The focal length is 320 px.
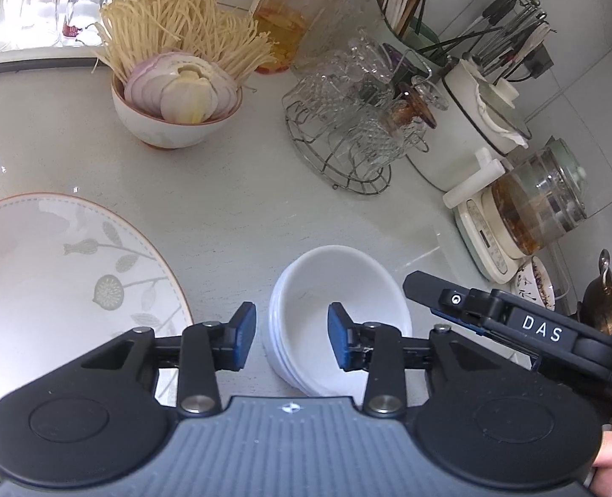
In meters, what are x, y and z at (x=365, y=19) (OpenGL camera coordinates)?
(0.096, 0.349, -0.387)

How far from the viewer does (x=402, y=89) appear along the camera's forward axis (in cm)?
27.3

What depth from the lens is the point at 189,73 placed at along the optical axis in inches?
7.56

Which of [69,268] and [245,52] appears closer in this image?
[69,268]

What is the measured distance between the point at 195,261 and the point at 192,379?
0.185 m

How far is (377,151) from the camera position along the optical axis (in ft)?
1.038

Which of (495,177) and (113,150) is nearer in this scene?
(113,150)

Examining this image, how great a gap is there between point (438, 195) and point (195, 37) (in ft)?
1.455

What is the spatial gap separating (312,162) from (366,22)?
260 millimetres

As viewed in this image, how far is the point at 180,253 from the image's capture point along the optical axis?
23.8 cm

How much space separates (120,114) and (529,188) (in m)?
0.574

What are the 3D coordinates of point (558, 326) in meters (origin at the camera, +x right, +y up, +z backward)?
(0.129, -0.041, -0.119)

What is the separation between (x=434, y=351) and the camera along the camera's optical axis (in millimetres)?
87

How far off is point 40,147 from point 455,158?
1.768ft

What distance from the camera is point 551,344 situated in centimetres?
11.9

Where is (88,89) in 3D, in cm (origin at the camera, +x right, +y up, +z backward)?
(-22.8, 16.7, -24.5)

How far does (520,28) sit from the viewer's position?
381 millimetres

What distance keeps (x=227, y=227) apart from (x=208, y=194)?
0.037m

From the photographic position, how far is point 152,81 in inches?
7.03

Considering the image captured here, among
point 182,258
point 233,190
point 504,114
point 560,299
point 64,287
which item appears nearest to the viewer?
point 64,287

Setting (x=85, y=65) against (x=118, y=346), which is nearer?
(x=118, y=346)

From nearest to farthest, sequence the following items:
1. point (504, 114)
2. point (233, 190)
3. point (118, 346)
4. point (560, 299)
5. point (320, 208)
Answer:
point (118, 346) < point (233, 190) < point (320, 208) < point (504, 114) < point (560, 299)

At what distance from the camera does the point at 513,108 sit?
40.4 cm
